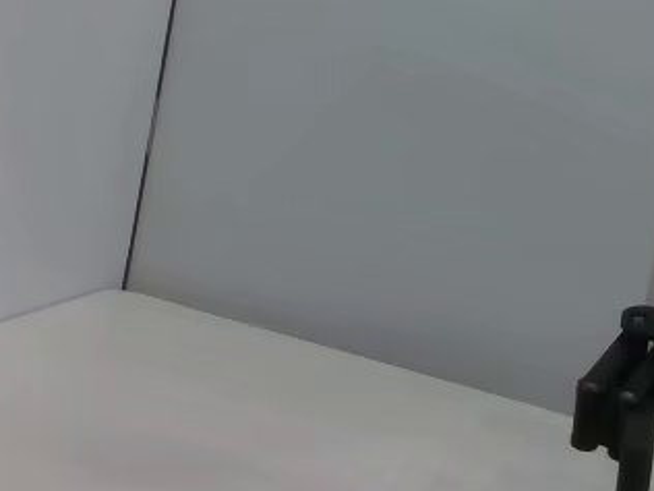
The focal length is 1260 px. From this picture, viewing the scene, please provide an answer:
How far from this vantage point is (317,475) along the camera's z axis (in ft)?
2.238

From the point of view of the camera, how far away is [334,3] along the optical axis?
0.897m

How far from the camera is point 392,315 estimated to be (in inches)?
35.87

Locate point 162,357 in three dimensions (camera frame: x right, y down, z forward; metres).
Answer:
(-0.106, 0.072, 0.823)

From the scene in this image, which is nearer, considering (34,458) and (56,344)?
(34,458)

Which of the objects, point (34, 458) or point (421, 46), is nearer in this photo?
point (34, 458)

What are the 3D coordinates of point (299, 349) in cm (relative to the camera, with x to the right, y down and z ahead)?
(-2.0, 7.3, 89.8)

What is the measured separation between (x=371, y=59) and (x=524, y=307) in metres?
0.207

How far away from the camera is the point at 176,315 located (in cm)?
92.0

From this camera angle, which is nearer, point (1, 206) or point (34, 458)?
point (34, 458)

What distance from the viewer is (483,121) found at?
87.7 centimetres

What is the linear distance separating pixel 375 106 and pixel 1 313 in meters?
0.292

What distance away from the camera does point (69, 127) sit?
32.85 inches

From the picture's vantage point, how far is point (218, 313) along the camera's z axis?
947 mm

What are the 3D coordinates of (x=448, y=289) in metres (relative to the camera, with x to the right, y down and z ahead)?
(0.086, 0.031, 0.897)

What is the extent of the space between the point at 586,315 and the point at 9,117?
407mm

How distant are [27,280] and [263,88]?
0.719 feet

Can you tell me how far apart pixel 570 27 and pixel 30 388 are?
42.5cm

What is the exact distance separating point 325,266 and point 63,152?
0.208 meters

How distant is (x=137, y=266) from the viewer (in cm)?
96.4

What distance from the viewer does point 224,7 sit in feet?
3.023

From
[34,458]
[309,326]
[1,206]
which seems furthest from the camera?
[309,326]

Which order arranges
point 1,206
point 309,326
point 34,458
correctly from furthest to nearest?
point 309,326
point 1,206
point 34,458
